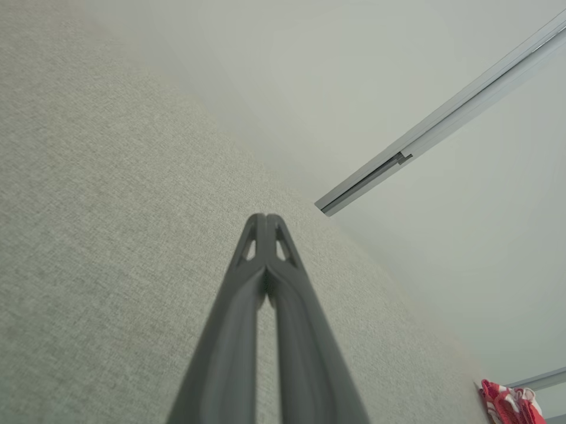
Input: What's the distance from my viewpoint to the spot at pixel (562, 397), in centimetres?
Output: About 105.4 cm.
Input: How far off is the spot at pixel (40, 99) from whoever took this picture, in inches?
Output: About 7.9 in.
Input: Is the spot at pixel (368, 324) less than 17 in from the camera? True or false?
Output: True.
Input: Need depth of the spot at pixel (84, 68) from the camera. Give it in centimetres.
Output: About 26.0 cm.
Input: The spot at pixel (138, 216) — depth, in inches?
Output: About 8.0 in.
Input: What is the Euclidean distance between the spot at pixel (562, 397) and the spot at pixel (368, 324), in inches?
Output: About 51.5 in.
